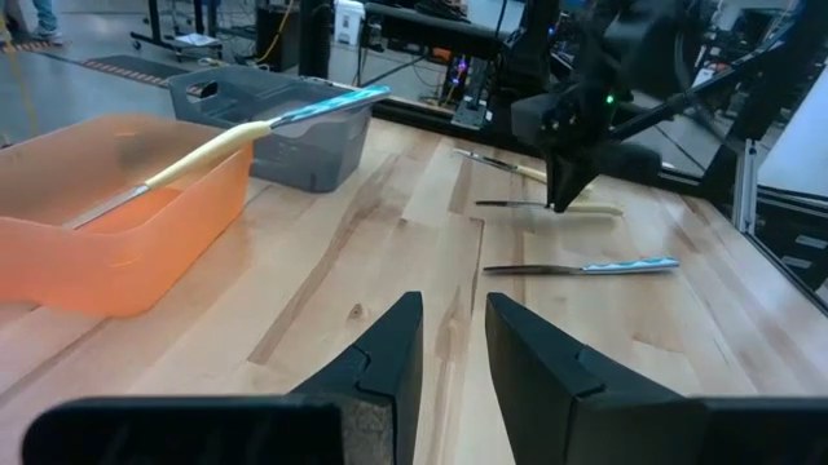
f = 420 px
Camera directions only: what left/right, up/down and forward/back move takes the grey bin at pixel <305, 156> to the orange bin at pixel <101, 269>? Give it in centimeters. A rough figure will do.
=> Left 6 cm, down 10 cm, back 20 cm
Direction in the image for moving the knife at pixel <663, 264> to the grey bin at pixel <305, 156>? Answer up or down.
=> Up
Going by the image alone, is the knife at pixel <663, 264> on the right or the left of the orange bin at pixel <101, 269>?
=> Right
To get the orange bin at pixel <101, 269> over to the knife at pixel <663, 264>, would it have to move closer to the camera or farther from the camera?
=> Farther
